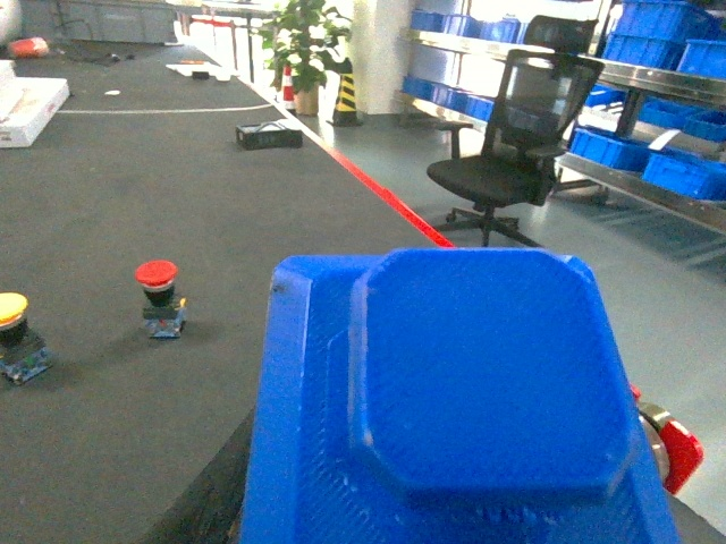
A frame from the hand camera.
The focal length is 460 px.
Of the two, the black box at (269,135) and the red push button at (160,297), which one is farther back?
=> The black box.
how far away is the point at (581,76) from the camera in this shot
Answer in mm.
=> 2105 millimeters.
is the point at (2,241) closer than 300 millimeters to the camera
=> No.
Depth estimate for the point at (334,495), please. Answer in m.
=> 0.062 meters.
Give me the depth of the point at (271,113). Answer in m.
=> 1.374 meters.
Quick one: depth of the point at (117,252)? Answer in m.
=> 0.641 meters.
